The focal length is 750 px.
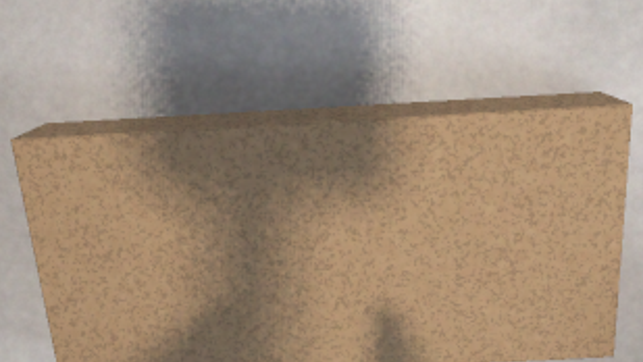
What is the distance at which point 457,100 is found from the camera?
0.964ft

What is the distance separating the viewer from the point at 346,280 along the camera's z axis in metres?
0.28

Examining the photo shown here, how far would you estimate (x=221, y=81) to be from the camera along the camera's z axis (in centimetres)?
29.7

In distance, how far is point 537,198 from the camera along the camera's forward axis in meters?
0.27
